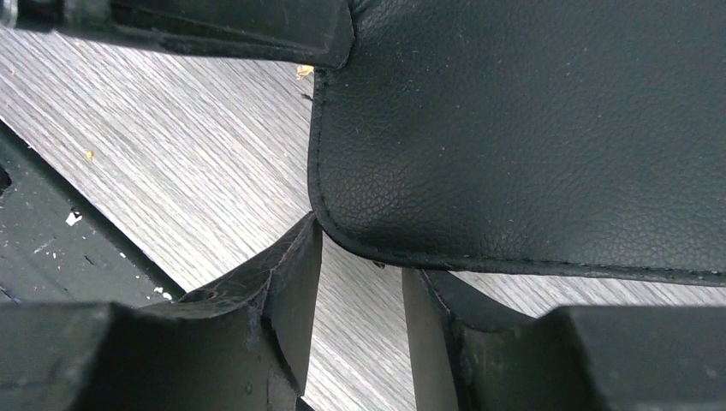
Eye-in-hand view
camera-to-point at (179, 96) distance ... 15.6 cm
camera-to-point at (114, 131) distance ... 16.3 cm
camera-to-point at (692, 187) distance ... 10.1 cm
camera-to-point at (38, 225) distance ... 17.7 cm
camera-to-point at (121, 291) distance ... 17.8 cm
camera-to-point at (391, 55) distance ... 11.9 cm
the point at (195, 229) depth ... 16.7 cm
